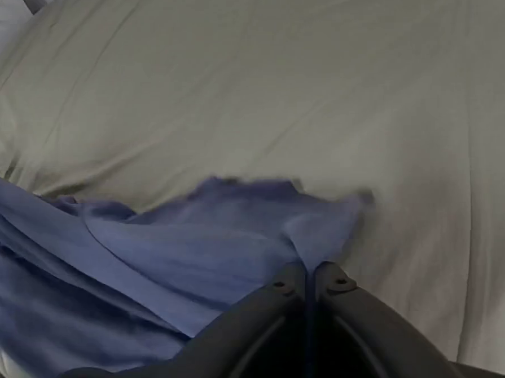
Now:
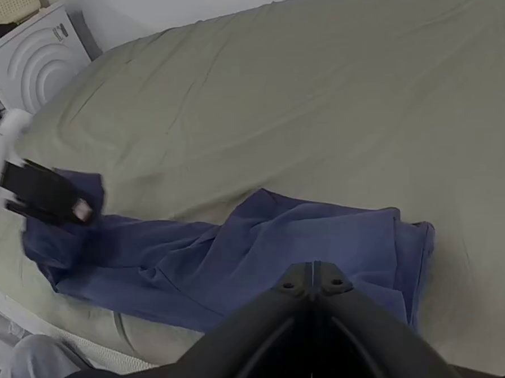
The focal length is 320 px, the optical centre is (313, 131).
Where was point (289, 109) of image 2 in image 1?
[150, 128]
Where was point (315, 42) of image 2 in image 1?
[218, 15]
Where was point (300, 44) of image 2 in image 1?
[201, 17]
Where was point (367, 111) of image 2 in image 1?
[229, 148]
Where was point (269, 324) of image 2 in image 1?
on the gripper
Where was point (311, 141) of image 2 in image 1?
[155, 187]
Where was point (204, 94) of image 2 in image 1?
[89, 87]
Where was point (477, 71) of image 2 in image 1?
[403, 89]
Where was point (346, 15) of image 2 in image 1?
out of view
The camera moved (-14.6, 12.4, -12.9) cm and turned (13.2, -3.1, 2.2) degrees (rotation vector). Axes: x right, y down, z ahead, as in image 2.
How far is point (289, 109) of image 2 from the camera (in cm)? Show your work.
Match in image 1: (150, 128)
Lens distortion: too large to triangulate
Depth ~ 50.2 cm
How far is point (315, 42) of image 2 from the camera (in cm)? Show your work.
Match in image 1: (218, 15)
Lens distortion: too large to triangulate
Depth ~ 69.1 cm
